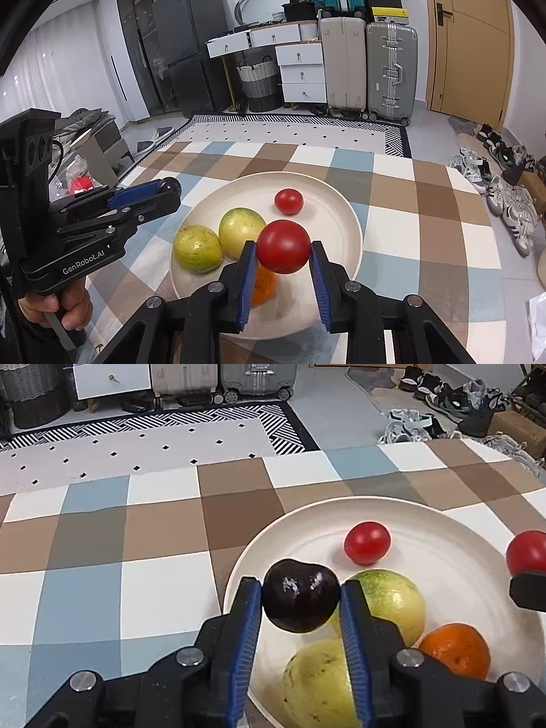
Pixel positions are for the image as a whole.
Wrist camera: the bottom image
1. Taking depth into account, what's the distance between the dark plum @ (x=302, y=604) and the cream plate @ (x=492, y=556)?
roughly 18 centimetres
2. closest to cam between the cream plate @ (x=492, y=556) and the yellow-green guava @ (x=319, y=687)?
the yellow-green guava
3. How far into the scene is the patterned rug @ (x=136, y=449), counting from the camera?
roughly 118 centimetres
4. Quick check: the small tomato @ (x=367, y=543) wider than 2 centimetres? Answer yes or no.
yes
